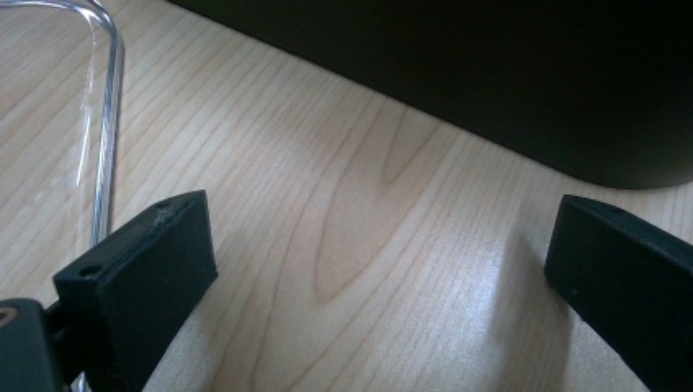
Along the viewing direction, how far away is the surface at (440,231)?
Around 100 millimetres.
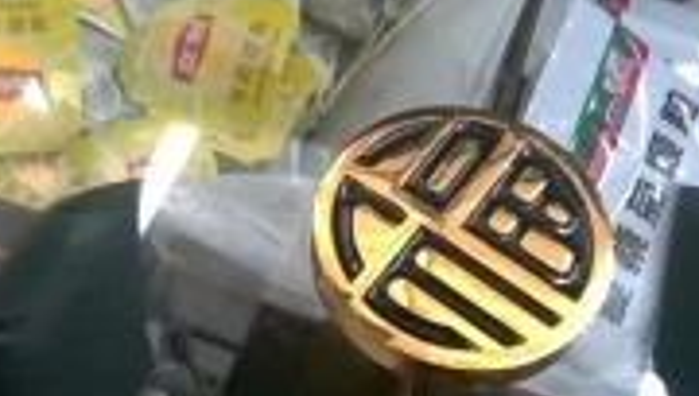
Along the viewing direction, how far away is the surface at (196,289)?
Around 129 millimetres.
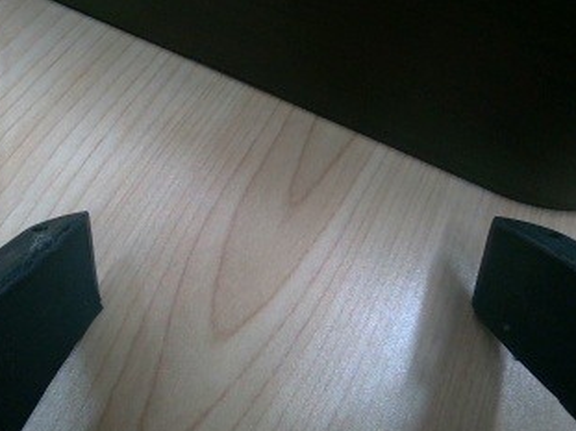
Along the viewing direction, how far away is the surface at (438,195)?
Around 112 millimetres.
